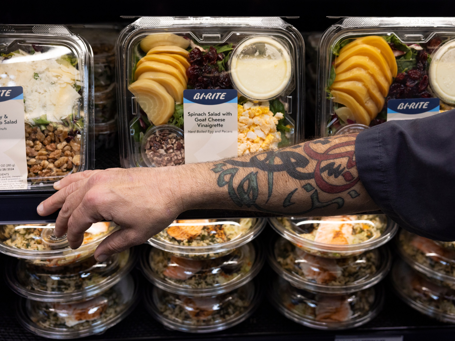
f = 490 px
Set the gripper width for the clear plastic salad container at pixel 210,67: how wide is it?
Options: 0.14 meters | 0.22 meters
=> 0.22 meters
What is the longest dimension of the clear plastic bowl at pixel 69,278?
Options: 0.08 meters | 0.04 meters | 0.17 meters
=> 0.17 meters
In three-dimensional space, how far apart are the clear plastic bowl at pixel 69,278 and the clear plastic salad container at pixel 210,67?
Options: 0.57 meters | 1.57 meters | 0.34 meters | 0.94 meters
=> 0.34 meters
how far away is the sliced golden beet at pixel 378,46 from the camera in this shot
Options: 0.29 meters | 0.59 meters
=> 0.59 meters
